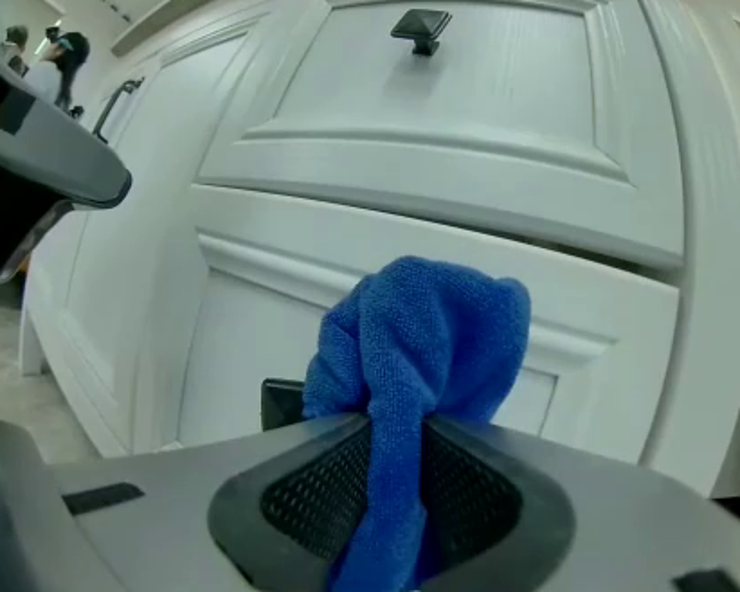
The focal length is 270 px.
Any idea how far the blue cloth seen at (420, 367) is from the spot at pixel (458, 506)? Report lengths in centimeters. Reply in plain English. My estimate is 5.1 centimetres.
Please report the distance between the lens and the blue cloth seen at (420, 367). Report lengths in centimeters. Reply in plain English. It's about 10.0 centimetres away.
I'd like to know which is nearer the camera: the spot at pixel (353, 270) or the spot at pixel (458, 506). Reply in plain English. The spot at pixel (458, 506) is closer to the camera.
